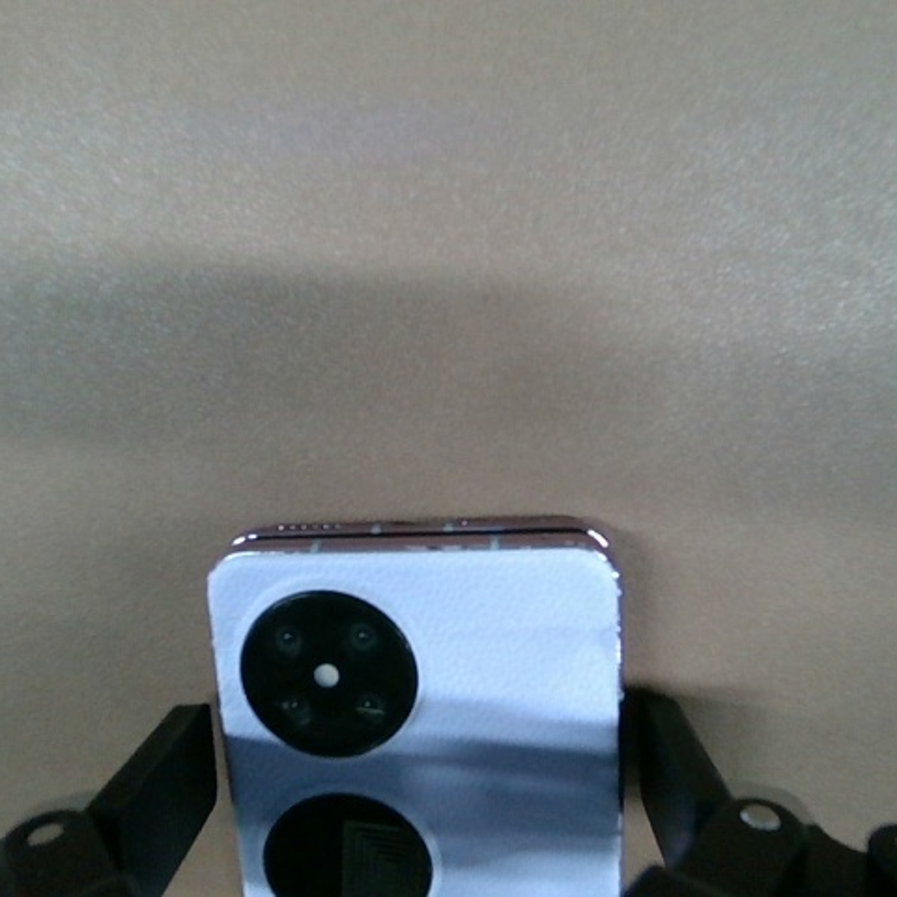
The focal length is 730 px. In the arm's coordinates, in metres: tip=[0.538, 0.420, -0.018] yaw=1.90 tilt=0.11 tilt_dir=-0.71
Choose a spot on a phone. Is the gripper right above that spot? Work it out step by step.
Phone: pixel (419, 673)
Where the gripper would land: (427, 714)
Gap right in the image ≈ 0.004 m
Gap up in the image ≈ 0.028 m
Image right, in the arm's axes = (cos(yaw), sin(yaw)) = (cos(1.90), sin(1.90)) = (-0.323, 0.946)
Image up, in the arm's axes = (-sin(yaw), cos(yaw)) = (-0.946, -0.323)
Move = gap right × image right + gap up × image up = 0.004 × (-0.323, 0.946) + 0.028 × (-0.946, -0.323) = (-0.028, -0.005) m
Target = tip + move = (0.538, 0.420) + (-0.028, -0.005) = (0.510, 0.415) m
Length of the move = √((-0.028)² + (-0.005)²) = 0.028 m
Lined up (within 0.02 m)? 0.028 ≥ 0.02, so no
